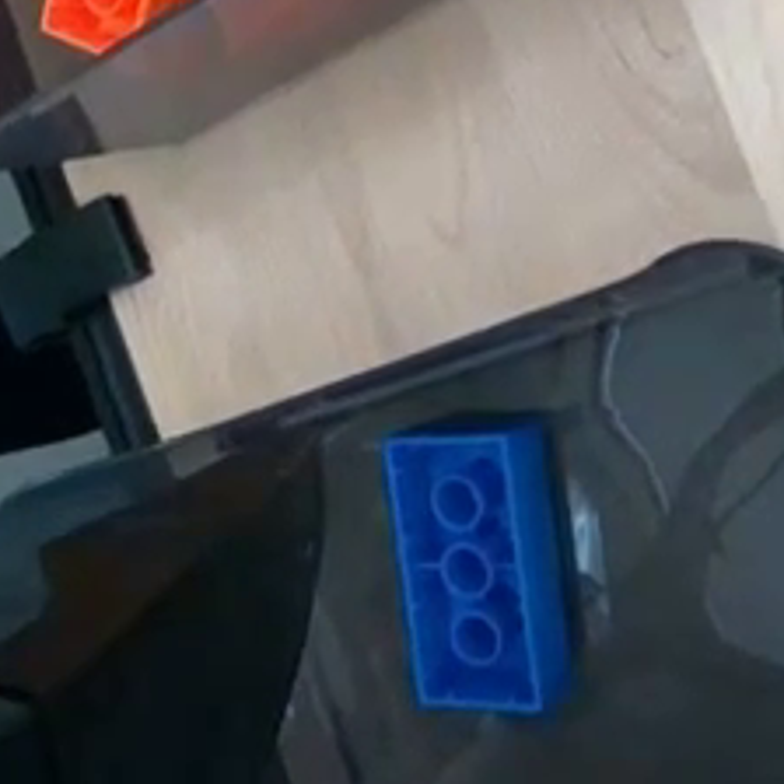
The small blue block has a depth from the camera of 10 in.
